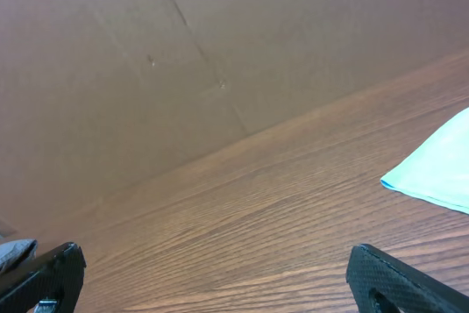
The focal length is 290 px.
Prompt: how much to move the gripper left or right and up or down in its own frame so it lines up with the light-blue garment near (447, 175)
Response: right: 24.2 cm, down: 7.3 cm

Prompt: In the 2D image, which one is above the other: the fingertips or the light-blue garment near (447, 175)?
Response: the light-blue garment near (447, 175)

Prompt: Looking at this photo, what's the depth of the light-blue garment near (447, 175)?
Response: 29.6 cm

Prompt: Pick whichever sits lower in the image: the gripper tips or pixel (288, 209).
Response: the gripper tips

